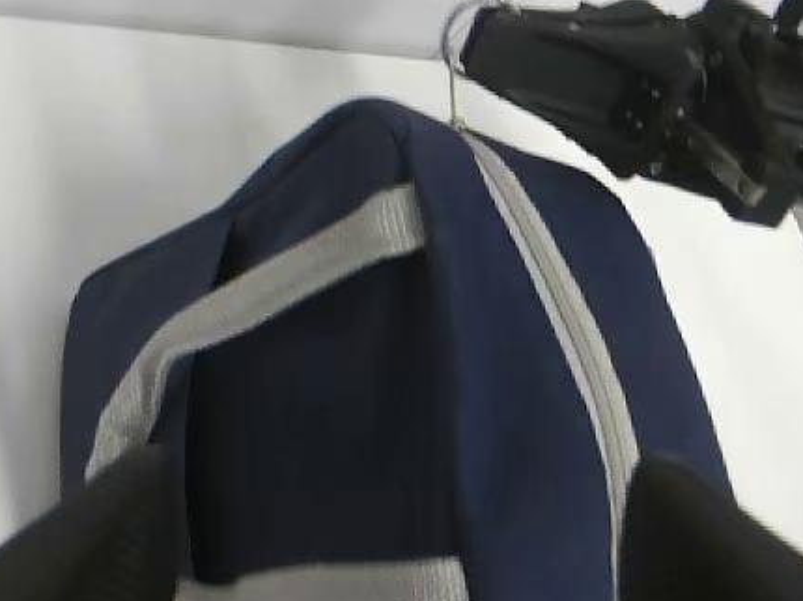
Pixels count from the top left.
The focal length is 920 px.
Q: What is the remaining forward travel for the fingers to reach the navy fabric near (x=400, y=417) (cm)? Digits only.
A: 10.2
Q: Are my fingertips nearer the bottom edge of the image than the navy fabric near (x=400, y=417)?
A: Yes
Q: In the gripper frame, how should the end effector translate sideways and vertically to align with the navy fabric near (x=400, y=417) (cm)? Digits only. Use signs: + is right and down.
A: [-0.1, 3.4]
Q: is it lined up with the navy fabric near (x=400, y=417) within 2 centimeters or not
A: No
